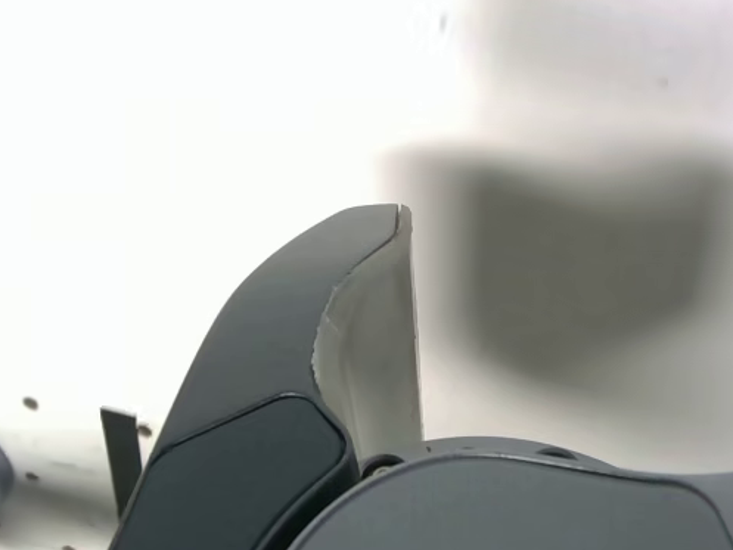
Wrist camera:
Prompt: how much behind pixel (87, 331) is the strip near (120, 453)
a. 1.8 inches
b. 1.2 inches
Response: a

Prompt: Does pixel (670, 95) lie beyond 20 inches of the camera?
a. Yes
b. No
Response: b

Prompt: distance from camera to pixel (599, 89)?
a. 15.0 inches
b. 7.0 inches
c. 4.8 inches
d. 10.3 inches
Response: b

Prompt: Estimate the camera's range to pixel (381, 21).
a. 7.2 inches
b. 2.3 inches
c. 4.0 inches
Response: a

Prompt: Would you say pixel (649, 143) sits under 10 inches away from the camera?
a. Yes
b. No
Response: a

Prompt: Between the strip near (120, 453) and pixel (671, 221), how far is it?
a. 6.6 inches
b. 11.9 inches
Response: b

Prompt: What's the as-the-crow-flies distance from pixel (87, 331) to pixel (381, 21)?
a. 7.9 inches
b. 5.2 inches
c. 3.5 inches
d. 12.0 inches
Response: a

